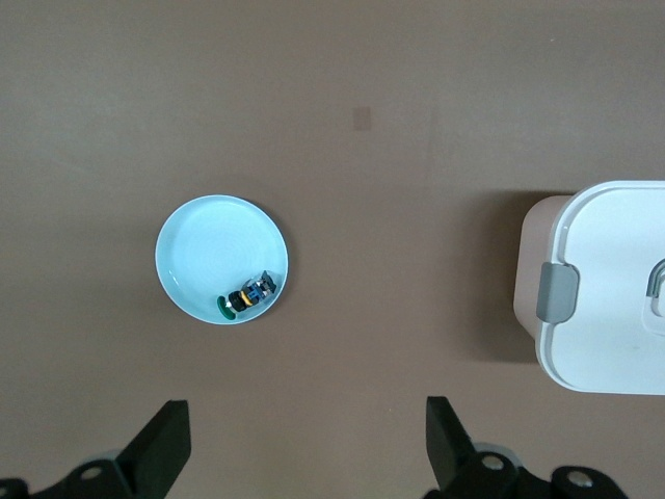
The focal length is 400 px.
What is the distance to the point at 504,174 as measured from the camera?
551 millimetres

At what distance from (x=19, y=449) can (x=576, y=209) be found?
86.6cm

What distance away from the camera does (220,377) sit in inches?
24.19

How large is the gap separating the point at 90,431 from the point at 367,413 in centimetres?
44.0

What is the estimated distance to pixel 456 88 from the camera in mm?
530

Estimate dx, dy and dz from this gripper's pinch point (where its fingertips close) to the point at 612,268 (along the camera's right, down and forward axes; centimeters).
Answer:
(29.9, -4.7, 25.2)

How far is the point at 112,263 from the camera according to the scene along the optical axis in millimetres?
580

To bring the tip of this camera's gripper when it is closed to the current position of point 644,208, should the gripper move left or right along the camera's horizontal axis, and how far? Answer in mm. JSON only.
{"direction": "right", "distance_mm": 322}

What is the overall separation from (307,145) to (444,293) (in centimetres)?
28.7

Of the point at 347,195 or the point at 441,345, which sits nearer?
the point at 347,195

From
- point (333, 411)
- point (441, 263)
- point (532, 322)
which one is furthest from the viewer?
point (333, 411)

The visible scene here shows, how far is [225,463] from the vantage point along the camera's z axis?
0.644 m

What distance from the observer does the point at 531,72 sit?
0.524 m

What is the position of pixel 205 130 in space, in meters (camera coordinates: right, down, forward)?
(-0.177, -0.167, 0.543)

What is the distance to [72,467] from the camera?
0.648 m

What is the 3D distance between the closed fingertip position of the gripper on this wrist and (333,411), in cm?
49.4

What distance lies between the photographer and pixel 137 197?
0.561 meters

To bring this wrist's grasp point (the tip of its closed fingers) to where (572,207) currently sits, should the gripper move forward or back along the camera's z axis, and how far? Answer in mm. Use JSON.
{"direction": "forward", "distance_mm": 250}

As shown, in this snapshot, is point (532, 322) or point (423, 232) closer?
point (532, 322)

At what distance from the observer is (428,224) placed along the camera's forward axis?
56.6cm

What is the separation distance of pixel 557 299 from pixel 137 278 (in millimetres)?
548

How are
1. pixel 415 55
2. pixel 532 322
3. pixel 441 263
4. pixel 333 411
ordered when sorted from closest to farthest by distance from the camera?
pixel 532 322, pixel 415 55, pixel 441 263, pixel 333 411

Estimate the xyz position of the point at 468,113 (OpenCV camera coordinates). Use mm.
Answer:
(177, -187, 536)

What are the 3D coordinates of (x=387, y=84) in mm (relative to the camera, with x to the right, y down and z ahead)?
(68, -223, 530)

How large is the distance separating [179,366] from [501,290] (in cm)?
49.4

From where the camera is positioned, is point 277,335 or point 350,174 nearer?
point 350,174

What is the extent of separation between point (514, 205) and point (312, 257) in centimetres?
29.3
